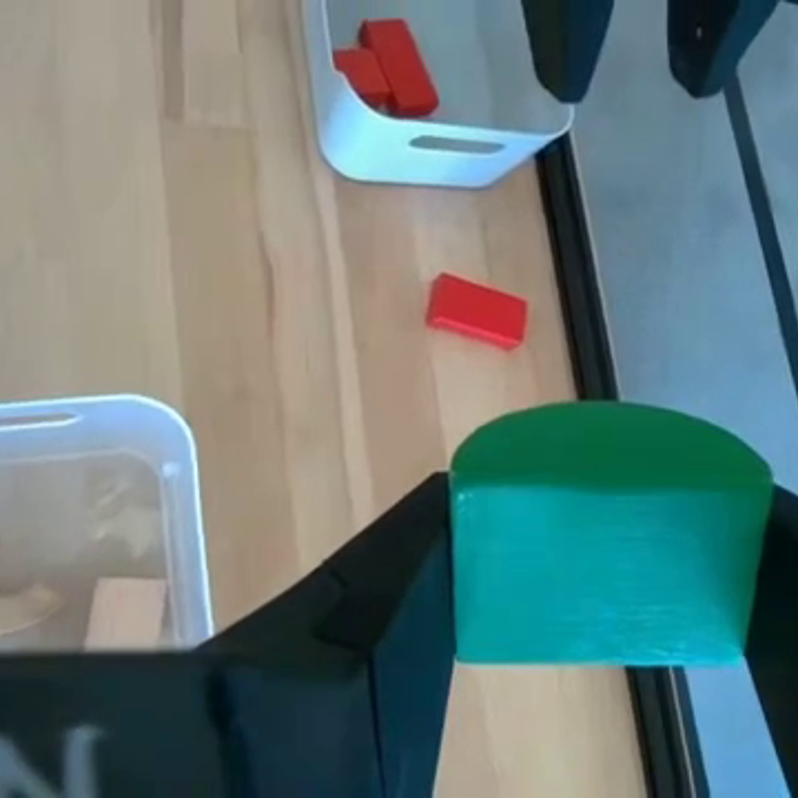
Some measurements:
Input: Quick one: depth of the green half-round block @ column 610, row 533? Roughly is fine.
Output: around 4 inches
Input: Quick one: depth of the loose red block @ column 475, row 311? Roughly is fine.
Output: around 18 inches
Input: Is the loose red block @ column 475, row 311's width under 2.9 inches?
Output: yep
Input: Can you measure the loose red block @ column 475, row 311 to the green half-round block @ column 610, row 533? Roughly is fine.
Output: around 14 inches
